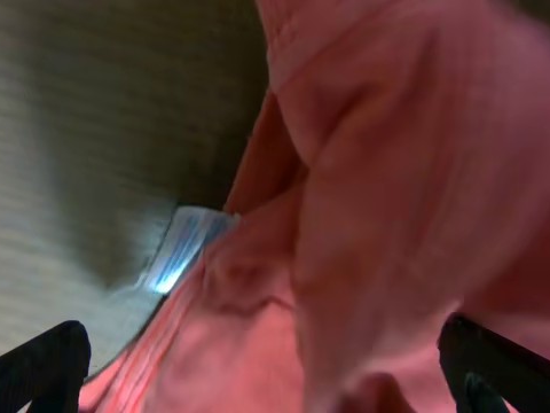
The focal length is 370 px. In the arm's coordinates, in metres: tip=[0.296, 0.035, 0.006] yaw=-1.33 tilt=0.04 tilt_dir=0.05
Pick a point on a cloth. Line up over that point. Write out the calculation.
Cloth: pixel (262, 373)
Going straight down, the gripper lands at: (261, 317)
Offset right in the image ≈ 0.000 m
Offset up in the image ≈ -0.021 m
Image right, in the arm's axes = (cos(yaw), sin(yaw)) = (cos(-1.33), sin(-1.33)) = (0.238, -0.971)
Image up, in the arm's axes = (-sin(yaw), cos(yaw)) = (0.971, 0.238)
Move = offset right * image right + offset up * image up = 0.000 * (0.238, -0.971) + (-0.021) * (0.971, 0.238) = (-0.020, -0.005) m
Target = tip + move = (0.296, 0.035) + (-0.020, -0.005) = (0.276, 0.030) m
Distance to move = sqrt((-0.020)^2 + (-0.005)^2) = 0.021 m
Lined up before the move (within 0.02 m)? 0.021 >= 0.02, so no
